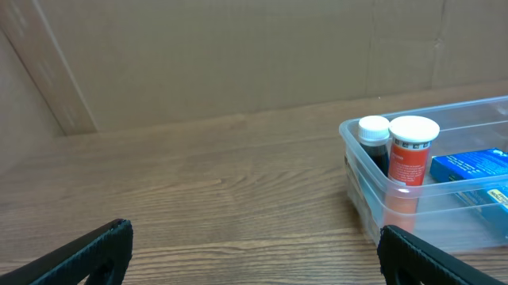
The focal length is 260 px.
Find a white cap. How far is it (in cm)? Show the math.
Location: (373, 123)
Edge pixels: (373, 115), (373, 146)
Span in the image = 146 - 115 = 31 px
Real span ≈ 3.3 cm
Depth = focal length × real span / span in the image = 260 × 3.3 / 31 = 27.7 cm
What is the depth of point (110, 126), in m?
0.647
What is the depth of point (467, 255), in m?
0.246
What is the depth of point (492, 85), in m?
0.561
